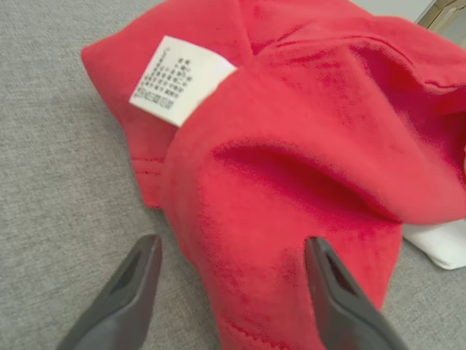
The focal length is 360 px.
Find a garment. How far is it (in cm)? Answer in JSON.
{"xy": [314, 150], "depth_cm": 10.5}
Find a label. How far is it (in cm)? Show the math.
Position in the image: (187, 69)
Opposite edges: (163, 119), (202, 47)
Apparent size = √((202 - 163)² + (119 - 47)²) = 82 px
Actual size ≈ 2.6 cm
Distance = focal length × actual size / apparent size = 360 × 2.6 / 82 = 11.4 cm
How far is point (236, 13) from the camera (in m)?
0.12
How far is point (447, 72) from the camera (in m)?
0.15
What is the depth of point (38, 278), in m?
0.11
